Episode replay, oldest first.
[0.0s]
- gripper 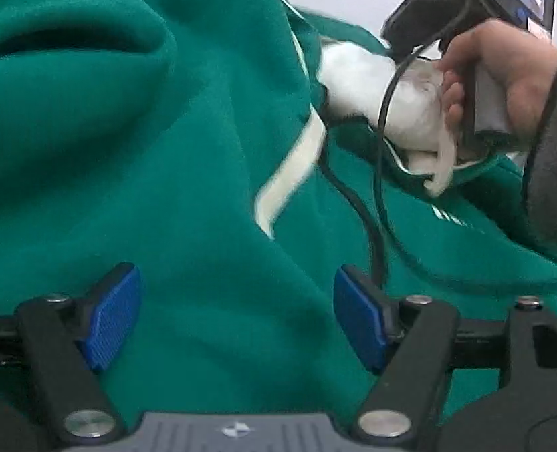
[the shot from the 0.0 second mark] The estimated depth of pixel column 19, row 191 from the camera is 13.7 centimeters.
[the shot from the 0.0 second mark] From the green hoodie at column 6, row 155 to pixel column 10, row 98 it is 1.6 centimeters.
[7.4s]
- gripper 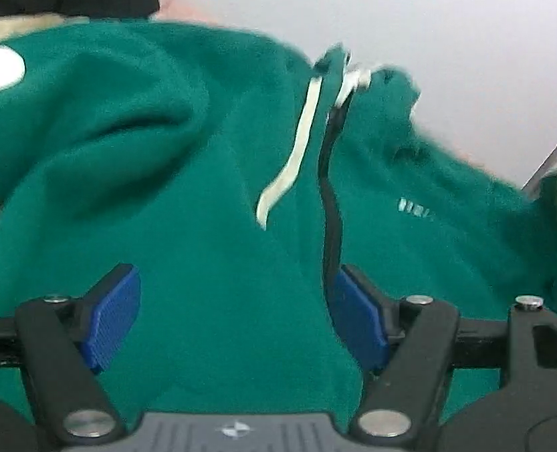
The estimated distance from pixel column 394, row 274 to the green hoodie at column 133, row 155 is 24.4 centimeters.
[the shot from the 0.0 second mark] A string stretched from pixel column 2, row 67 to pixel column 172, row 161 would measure 7.1 centimeters.
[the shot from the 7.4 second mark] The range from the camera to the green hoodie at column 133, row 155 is 32.7 centimeters.
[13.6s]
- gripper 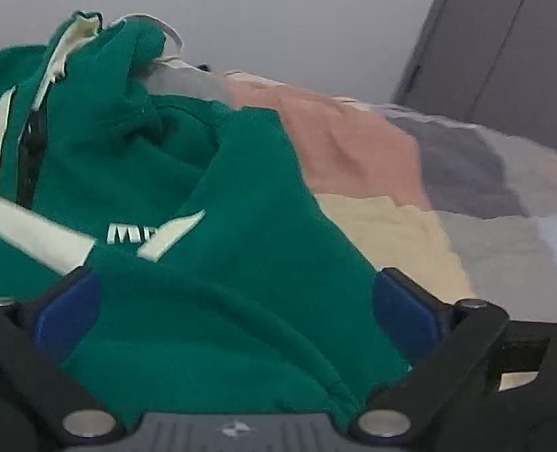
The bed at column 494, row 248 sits 55.6 centimeters from the camera.
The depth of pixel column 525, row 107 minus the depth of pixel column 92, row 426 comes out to 123.6 centimeters.
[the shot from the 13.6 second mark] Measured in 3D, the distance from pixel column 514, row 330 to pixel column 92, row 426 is 8.0 centimeters.
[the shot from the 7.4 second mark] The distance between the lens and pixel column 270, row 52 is 56.7 centimeters.
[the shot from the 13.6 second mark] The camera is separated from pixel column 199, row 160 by 46.0 centimeters.
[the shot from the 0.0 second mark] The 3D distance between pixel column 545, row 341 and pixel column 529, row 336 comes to 0.6 centimeters.
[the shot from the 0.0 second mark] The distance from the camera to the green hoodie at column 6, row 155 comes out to 12.9 centimeters.
